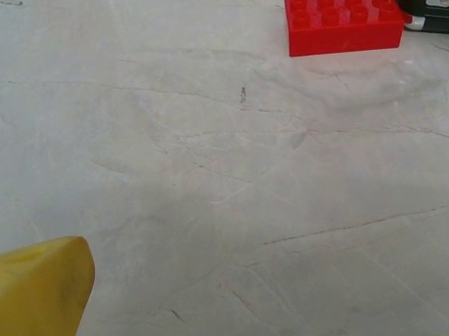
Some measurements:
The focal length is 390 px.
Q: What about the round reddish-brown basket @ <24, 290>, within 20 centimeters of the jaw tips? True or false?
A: Can't see any round reddish-brown basket.
